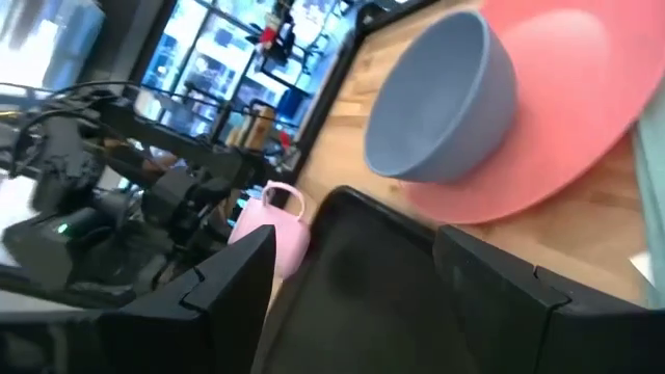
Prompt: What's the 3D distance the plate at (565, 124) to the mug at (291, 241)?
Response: Approximately 293 millimetres.

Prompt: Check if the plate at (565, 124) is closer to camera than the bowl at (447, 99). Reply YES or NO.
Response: YES

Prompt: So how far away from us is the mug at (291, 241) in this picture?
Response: Estimated at 405 millimetres.

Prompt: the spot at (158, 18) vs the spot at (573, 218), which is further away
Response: The spot at (158, 18) lies farther out.

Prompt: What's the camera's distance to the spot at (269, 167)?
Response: 719 millimetres, roughly.

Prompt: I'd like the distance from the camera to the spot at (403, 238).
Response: I'd say 341 millimetres.

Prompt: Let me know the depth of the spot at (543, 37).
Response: Roughly 289 millimetres from the viewpoint.

